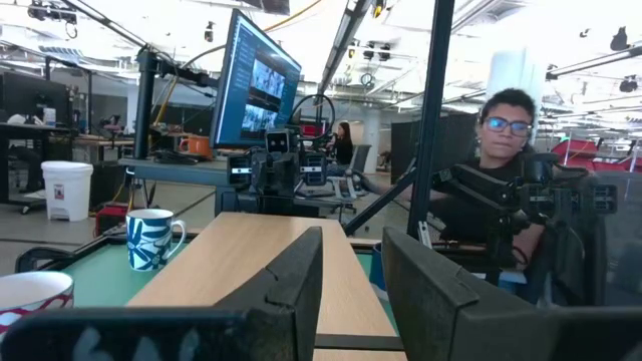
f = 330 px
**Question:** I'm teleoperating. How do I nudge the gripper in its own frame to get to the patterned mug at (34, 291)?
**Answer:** Left by 299 mm; down by 155 mm; forward by 167 mm.

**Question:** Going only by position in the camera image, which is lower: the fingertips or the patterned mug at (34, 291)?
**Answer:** The patterned mug at (34, 291).

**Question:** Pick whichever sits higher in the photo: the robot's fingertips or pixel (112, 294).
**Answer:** The robot's fingertips.

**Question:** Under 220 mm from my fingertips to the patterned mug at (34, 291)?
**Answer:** No.

